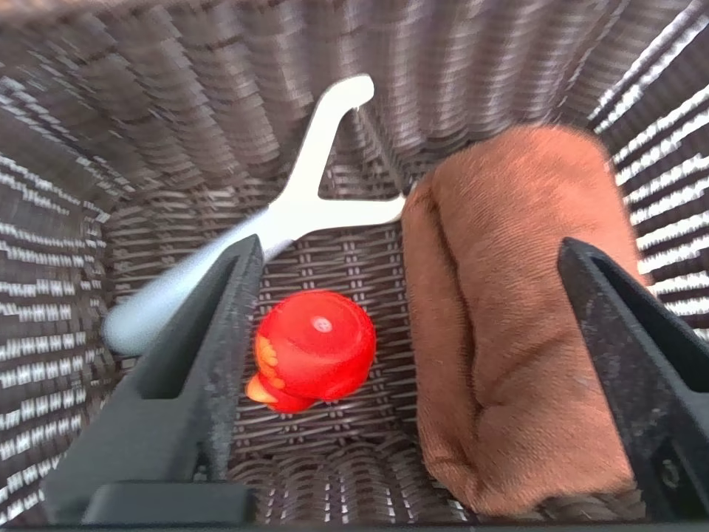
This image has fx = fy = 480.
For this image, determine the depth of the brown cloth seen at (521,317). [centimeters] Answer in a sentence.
In this image, the depth of the brown cloth seen at (521,317) is roughly 15.0 cm.

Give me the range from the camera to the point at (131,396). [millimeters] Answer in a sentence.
The estimated depth of the point at (131,396) from the camera is 72 mm.

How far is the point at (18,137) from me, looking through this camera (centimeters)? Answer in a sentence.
The estimated depth of the point at (18,137) from the camera is 17.4 cm.

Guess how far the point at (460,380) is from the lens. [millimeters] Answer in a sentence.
Looking through the camera, the point at (460,380) is about 170 mm away.

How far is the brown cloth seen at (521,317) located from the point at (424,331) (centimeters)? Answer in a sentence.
Going straight from the brown cloth seen at (521,317) to the point at (424,331) covers 4.6 cm.

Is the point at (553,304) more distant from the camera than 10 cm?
yes

